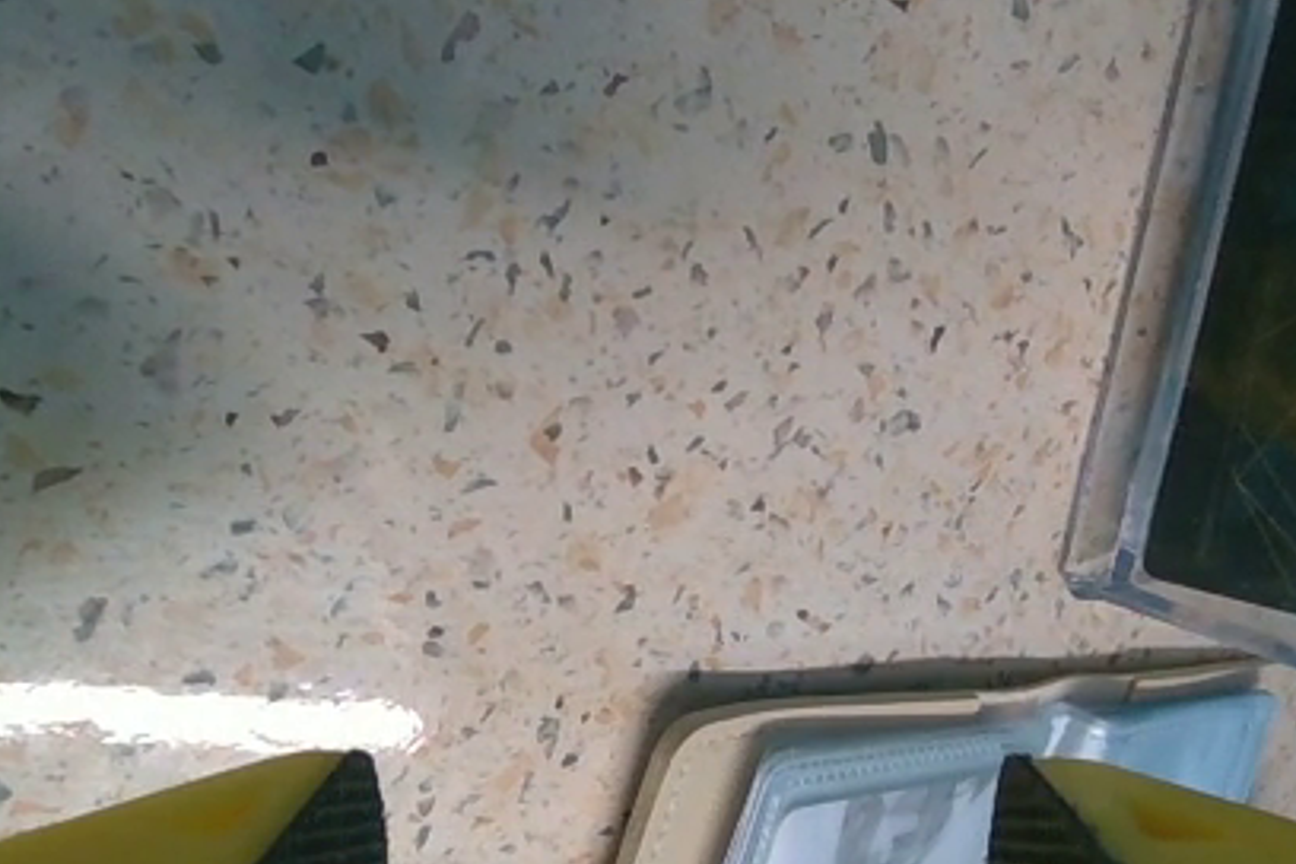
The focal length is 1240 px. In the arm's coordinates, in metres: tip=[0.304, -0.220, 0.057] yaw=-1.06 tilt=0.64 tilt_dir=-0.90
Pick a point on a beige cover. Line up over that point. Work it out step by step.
Beige cover: pixel (703, 763)
Where the gripper would land: (425, 561)
Offset right in the picture ≈ 0.032 m
Offset up in the picture ≈ -0.037 m
Picture right, in the arm's axes = (cos(yaw), sin(yaw)) = (cos(-1.06), sin(-1.06)) = (0.489, -0.872)
Picture up, in the arm's axes = (-sin(yaw), cos(yaw)) = (0.872, 0.489)
Move = offset right × picture right + offset up × picture up = 0.032 × (0.489, -0.872) + (-0.037) × (0.872, 0.489) = (-0.017, -0.046) m
Target = tip + move = (0.304, -0.220) + (-0.017, -0.046) = (0.287, -0.266) m
Length of the move = √((-0.017)² + (-0.046)²) = 0.049 m
Lined up to begin with (within 0.02 m)? 0.049 ≥ 0.02, so no
